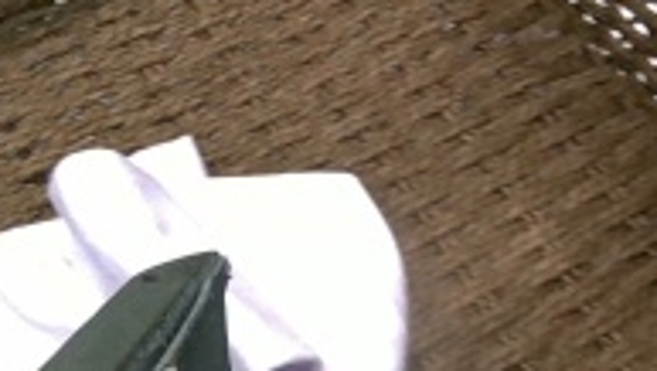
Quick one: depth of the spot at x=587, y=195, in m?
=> 0.244
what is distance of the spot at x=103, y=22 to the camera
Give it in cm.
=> 27.6
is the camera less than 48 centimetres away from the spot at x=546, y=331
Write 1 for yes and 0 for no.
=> 1
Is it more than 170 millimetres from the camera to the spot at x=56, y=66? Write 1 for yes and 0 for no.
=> 1
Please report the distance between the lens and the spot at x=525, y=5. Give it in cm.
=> 27.9
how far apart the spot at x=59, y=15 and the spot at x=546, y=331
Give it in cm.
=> 20.2
